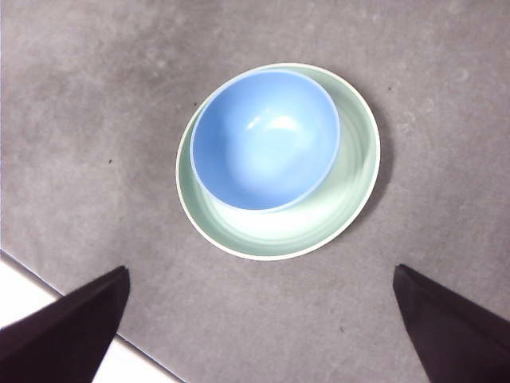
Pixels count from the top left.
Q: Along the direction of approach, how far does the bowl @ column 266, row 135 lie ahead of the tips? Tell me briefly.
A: The axial distance from the jaws to the bowl @ column 266, row 135 is 27.1 centimetres.
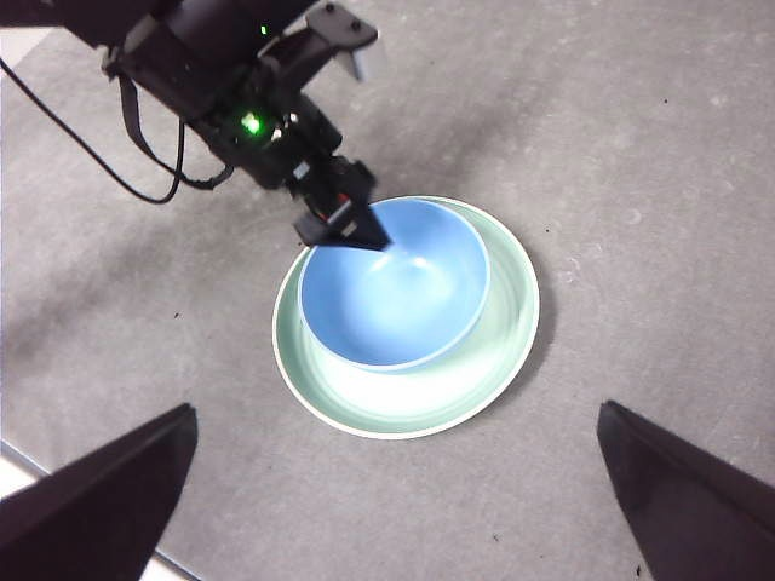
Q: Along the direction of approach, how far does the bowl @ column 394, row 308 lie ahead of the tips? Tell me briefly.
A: The axial distance from the jaws to the bowl @ column 394, row 308 is 28.8 centimetres.
